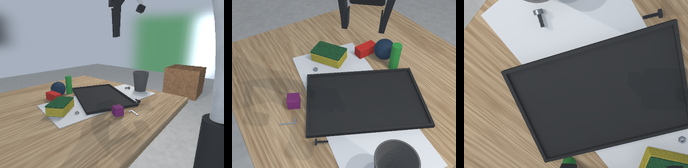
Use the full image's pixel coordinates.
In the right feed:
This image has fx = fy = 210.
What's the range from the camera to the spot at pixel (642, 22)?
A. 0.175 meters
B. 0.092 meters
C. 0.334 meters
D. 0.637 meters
C. 0.334 meters
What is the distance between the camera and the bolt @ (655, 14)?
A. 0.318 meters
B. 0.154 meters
A. 0.318 meters
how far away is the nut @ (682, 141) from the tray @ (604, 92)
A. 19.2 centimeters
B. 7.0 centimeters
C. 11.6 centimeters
A. 19.2 centimeters
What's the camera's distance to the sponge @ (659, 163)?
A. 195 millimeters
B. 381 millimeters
B. 381 millimeters
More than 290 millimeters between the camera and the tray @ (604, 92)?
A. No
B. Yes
B. Yes
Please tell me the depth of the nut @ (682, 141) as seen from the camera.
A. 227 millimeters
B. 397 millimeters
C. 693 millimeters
B. 397 millimeters
